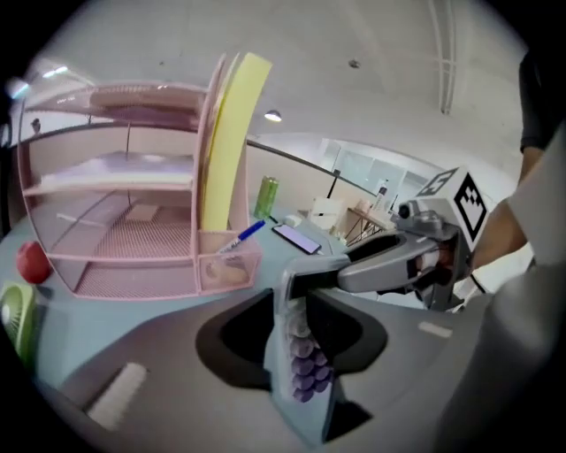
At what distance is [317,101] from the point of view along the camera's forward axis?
3348mm

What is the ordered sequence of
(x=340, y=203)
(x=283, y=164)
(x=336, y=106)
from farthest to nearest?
(x=336, y=106) → (x=340, y=203) → (x=283, y=164)

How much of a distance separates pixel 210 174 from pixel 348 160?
603.0cm

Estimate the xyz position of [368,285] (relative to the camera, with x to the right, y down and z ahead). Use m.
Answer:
(0.078, 0.057, 0.106)

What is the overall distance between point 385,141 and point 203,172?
3.805 meters

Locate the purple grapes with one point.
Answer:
[296,359]

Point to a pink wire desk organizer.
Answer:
[133,221]

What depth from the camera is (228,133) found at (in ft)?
0.468

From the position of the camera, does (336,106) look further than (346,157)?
No

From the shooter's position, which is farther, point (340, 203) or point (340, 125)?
point (340, 125)

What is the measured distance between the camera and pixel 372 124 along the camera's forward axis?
2.465 metres

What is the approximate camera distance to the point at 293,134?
15.605 feet

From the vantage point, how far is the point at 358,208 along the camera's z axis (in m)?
1.658

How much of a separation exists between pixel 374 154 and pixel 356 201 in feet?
13.536

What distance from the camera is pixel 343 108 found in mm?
2857

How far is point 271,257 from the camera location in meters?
0.315

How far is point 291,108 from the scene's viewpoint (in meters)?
4.127

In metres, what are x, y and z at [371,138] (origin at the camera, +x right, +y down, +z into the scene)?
(2.134, -2.102, 2.589)

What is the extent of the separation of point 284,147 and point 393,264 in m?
6.075
